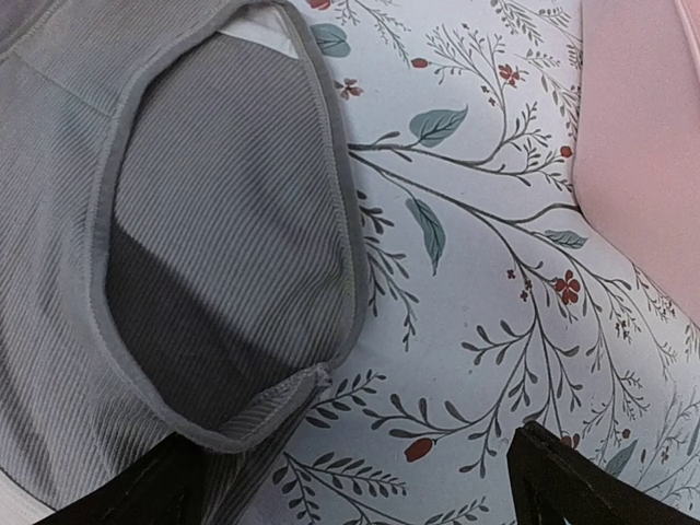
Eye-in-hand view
Input: distance from camera to the surface at (318, 424)? A rough figure will do. Spell it out.
Output: eleven centimetres
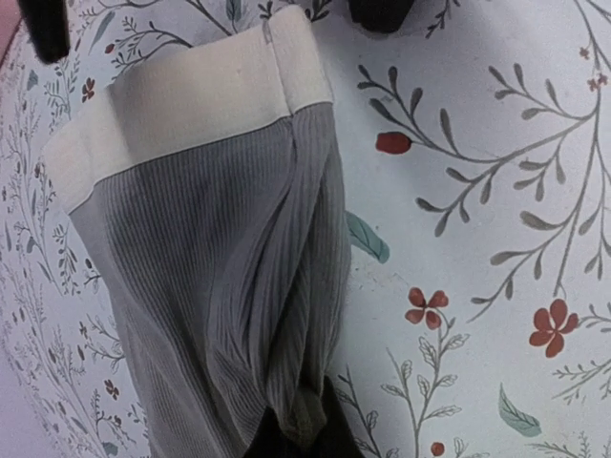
Input: distance from camera to the surface at (521, 73)? A rough figure will do. Spell it out.
Output: eight centimetres
